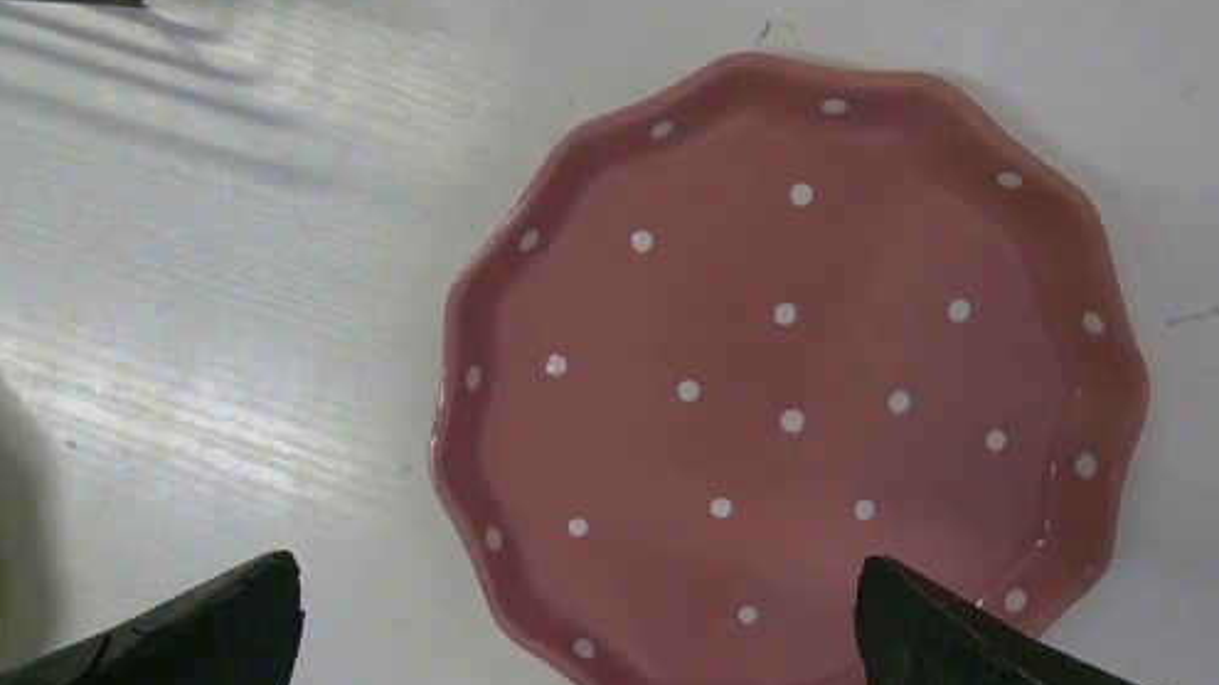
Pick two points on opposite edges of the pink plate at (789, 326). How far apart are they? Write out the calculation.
Real size ≈ 19.3 cm
Opposite edges: (472, 554), (1107, 249)
Size in the image = √((1107 - 472)² + (554 - 249)²) = 704 px
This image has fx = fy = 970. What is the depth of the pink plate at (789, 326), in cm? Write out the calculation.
Distance = focal length × real size / size in the image = 970 × 19.3 / 704 = 26.6 cm
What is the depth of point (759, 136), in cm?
26.6
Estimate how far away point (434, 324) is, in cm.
28.9
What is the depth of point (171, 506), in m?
0.303
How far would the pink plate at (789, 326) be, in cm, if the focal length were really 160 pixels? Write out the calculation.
Distance = focal length × real size / size in the image = 160 × 19.3 / 704 = 4.4 cm
